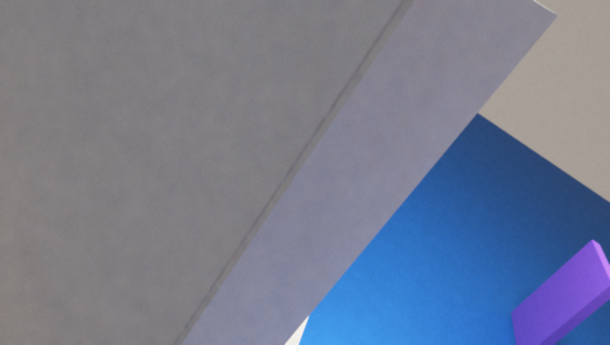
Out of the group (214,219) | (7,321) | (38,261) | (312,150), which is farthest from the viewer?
(7,321)

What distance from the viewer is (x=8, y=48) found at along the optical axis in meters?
0.410

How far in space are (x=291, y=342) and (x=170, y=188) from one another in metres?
0.524

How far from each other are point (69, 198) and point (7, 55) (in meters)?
0.129

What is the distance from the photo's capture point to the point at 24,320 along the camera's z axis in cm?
43.7

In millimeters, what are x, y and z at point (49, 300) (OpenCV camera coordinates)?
(-194, 97, 409)

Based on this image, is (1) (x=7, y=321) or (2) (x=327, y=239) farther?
(1) (x=7, y=321)

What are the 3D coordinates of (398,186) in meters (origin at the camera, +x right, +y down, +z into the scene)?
(0.067, 0.010, 0.388)

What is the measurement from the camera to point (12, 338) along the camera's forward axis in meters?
0.453

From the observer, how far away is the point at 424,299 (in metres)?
2.259

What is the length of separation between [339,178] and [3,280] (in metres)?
0.323

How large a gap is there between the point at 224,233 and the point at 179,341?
84 mm

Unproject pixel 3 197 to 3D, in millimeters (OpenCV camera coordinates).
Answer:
(-244, 20, 438)

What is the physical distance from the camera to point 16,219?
16.86 inches

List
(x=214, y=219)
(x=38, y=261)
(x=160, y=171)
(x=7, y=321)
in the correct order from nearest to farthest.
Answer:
(x=214, y=219) < (x=160, y=171) < (x=38, y=261) < (x=7, y=321)

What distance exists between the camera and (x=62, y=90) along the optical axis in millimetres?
370

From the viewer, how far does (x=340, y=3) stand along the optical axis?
0.231m

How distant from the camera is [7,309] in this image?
0.453 metres

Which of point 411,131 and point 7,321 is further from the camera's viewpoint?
point 7,321

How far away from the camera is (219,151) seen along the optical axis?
11.19 inches

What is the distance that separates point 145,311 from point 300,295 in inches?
5.19

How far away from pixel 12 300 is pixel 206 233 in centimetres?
25.0

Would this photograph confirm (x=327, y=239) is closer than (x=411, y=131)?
No
